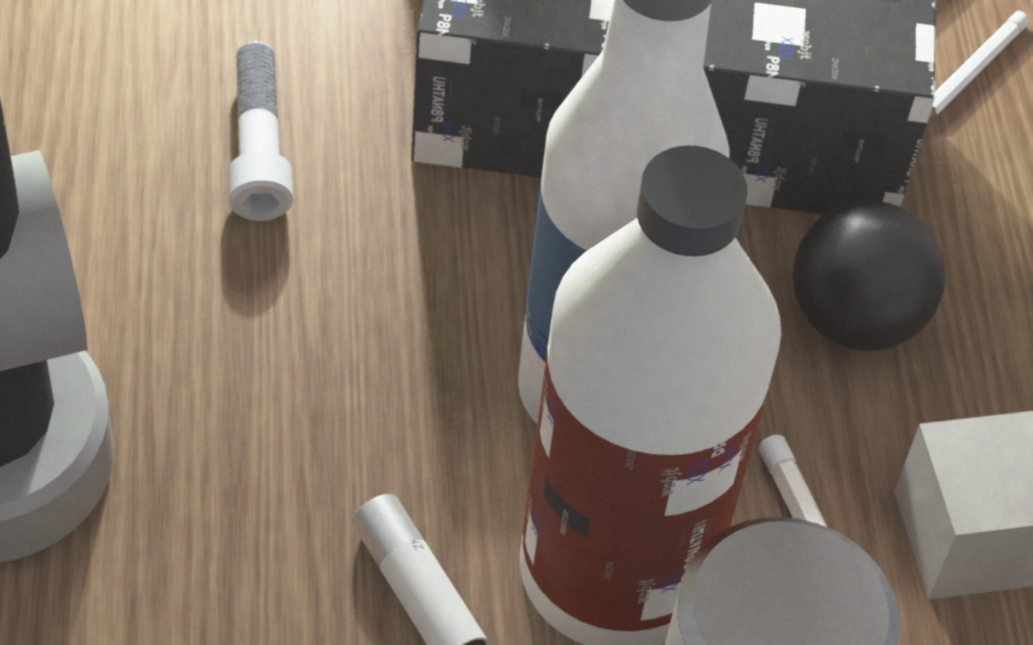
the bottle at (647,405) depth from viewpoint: 68.9 cm
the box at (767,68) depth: 87.1 cm
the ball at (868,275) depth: 85.1 cm
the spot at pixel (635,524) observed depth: 74.1 cm
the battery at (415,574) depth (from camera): 80.3 cm
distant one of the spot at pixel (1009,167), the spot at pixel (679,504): the spot at pixel (1009,167)
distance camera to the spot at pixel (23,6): 96.7 cm
